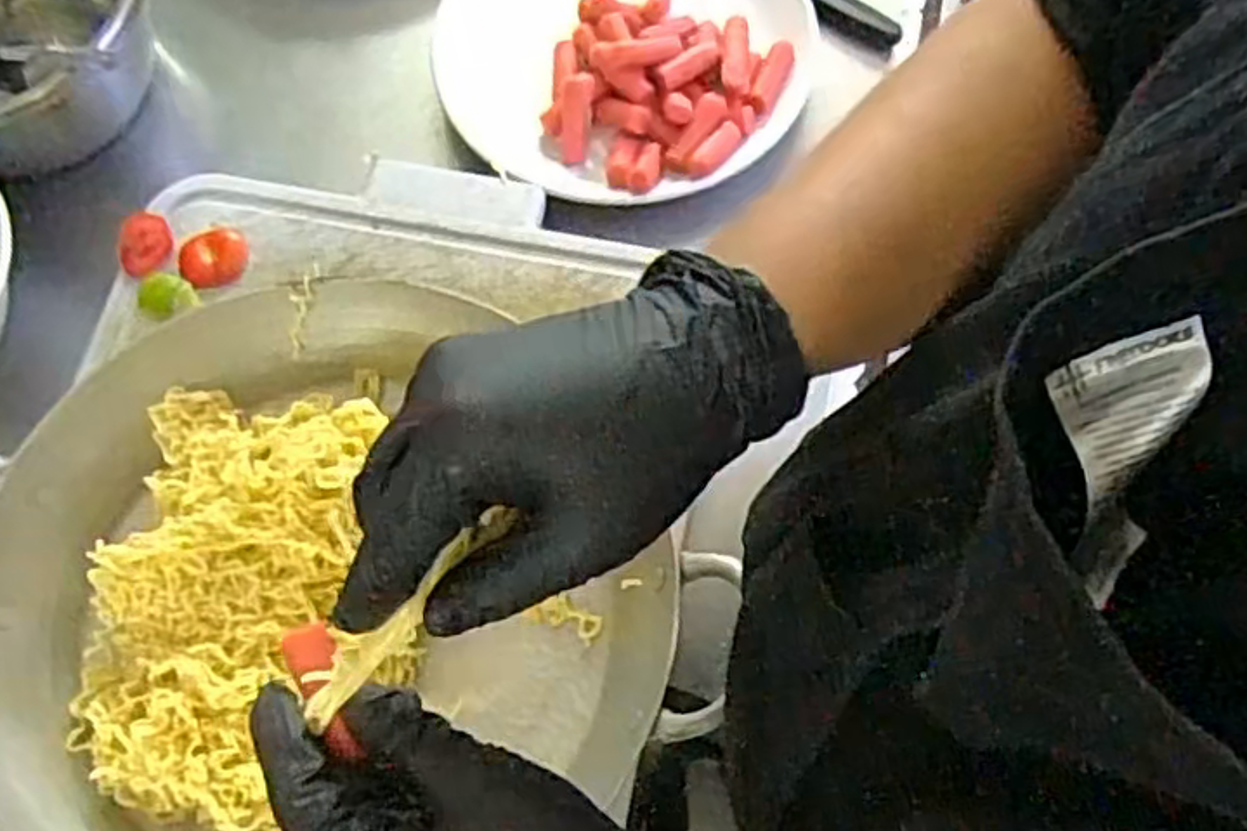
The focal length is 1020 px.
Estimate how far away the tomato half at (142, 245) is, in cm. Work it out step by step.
Endpoints: (144, 210), (144, 280)
Physical size ≈ 4.0 cm
Apparent size = 280 − 210 = 70 px
Distance from the camera = focal length × physical size / apparent size = 1020 × 4.0 / 70 = 58.3 cm
